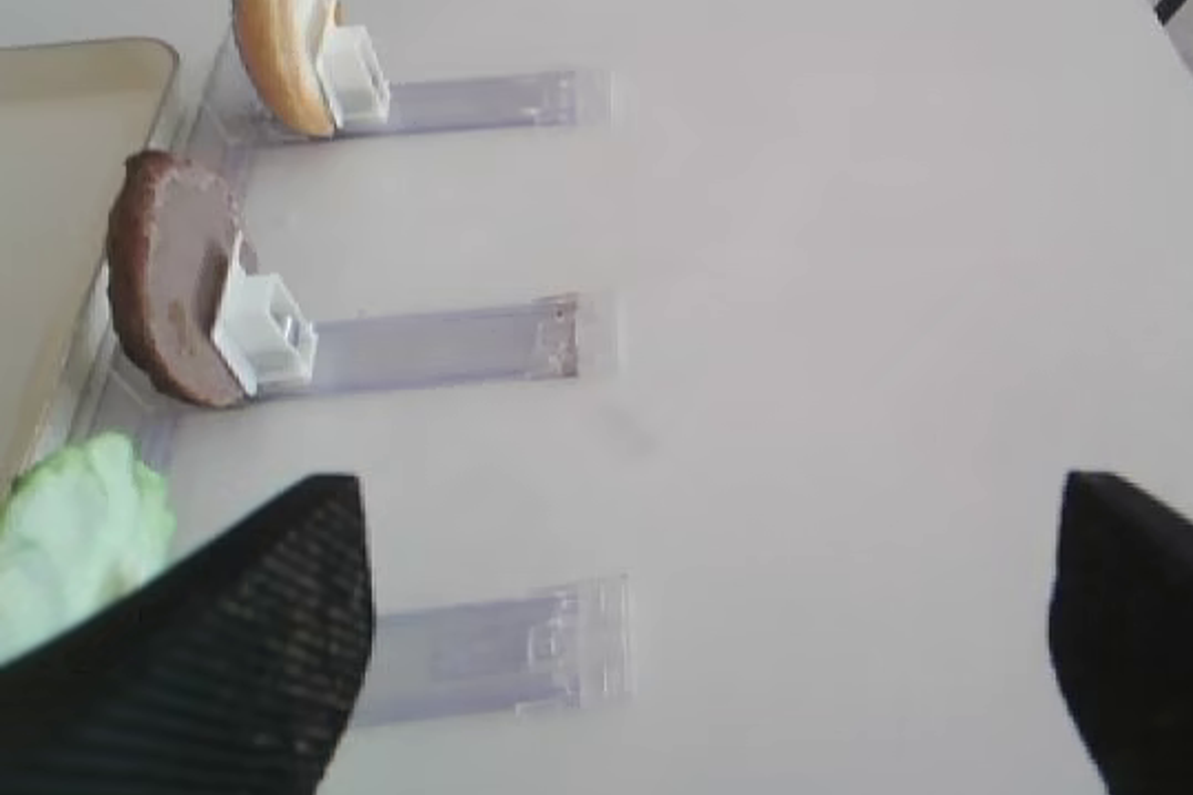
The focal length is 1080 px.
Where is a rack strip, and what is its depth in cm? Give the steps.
Location: (499, 649)
Endpoints: (485, 604), (499, 711)
Span in the image = sqrt((499 - 485)^2 + (711 - 604)^2) = 108 px
True span: about 3.4 cm
Depth = focal length * true span / span in the image = 1080 * 3.4 / 108 = 34.0 cm
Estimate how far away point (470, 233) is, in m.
0.461
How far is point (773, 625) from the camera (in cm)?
34.4
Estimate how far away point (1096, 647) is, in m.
0.110
